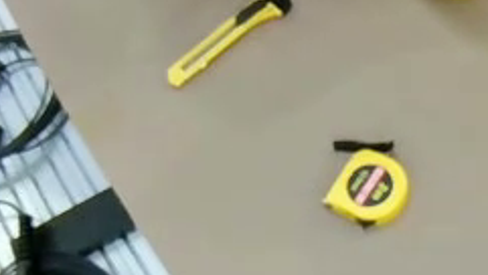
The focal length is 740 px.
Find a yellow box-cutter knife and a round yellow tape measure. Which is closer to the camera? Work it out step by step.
Yellow box-cutter knife: pixel (270, 7), depth: about 73.2 cm
Round yellow tape measure: pixel (369, 191), depth: about 62.4 cm
Comparison: 62.4 < 73.2
Closer to the camera: round yellow tape measure
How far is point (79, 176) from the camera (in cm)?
90.2
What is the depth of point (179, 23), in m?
0.780
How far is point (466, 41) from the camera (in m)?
0.678
